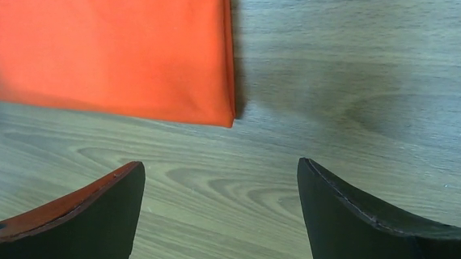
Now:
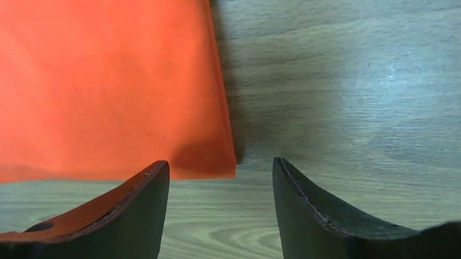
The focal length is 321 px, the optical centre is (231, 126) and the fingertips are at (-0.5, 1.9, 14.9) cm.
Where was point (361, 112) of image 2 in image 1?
[342, 84]
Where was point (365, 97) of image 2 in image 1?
[347, 70]
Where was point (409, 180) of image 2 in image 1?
[379, 152]
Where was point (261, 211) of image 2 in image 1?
[253, 166]
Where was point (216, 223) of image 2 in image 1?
[214, 172]
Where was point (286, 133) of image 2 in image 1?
[278, 95]
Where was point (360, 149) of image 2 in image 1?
[339, 117]
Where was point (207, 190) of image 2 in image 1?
[210, 140]
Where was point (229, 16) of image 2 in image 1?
out of view
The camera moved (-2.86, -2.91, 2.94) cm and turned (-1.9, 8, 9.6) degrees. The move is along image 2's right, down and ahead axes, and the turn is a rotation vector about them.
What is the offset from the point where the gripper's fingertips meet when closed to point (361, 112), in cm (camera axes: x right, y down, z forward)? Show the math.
Same point in image 1: (342, 84)
Lens distortion: small
With the camera's turn undone = (342, 84) rotated by (1.9, -8, -9.6) degrees = (285, 61)
Shift in x = 285 − 361 = -76 px
Pixels from centre = 285 − 231 = 54 px
Depth = (focal length × move right − pixels from centre × move ahead) / shift = (321 × (-2.86) − 54 × 2.94) / (-76) = (-918.06 − 158.76) / (-76) = -1076.82 / (-76) = 14.2 cm
Right of the camera = (x − centre x) × depth / focal length = (361 − 231) × 14.2 / 321 = 5.8 cm
Down from the camera = (y − centre y) × depth / focal length = (112 − 126) × 14.2 / 321 = -0.6 cm
From the fingertips = (right, down, depth) − fingertips = (5.8, -0.6, 14.2) − (-0.5, 1.9, 14.9) = (6.3, -2.5, -0.7) cm
Would the fingertips close on that exact spot? no
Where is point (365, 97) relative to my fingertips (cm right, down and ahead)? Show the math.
Same point in image 1: (347, 70)
Lens distortion: small
With the camera's turn undone = (347, 70) rotated by (1.9, -8, -9.6) degrees = (288, 47)
Shift in x = 288 − 365 = -77 px
Pixels from centre = 288 − 231 = 57 px
Depth = (focal length × move right − pixels from centre × move ahead) / shift = (321 × (-2.86) − 57 × 2.94) / (-77) = (-918.06 − 167.58) / (-77) = -1085.64 / (-77) = 14.1 cm
Right of the camera = (x − centre x) × depth / focal length = (365 − 231) × 14.1 / 321 = 5.9 cm
Down from the camera = (y − centre y) × depth / focal length = (97 − 126) × 14.1 / 321 = -1.3 cm
From the fingertips = (right, down, depth) − fingertips = (5.9, -1.3, 14.1) − (-0.5, 1.9, 14.9) = (6.4, -3.2, -0.8) cm
Would the fingertips close on that exact spot? no
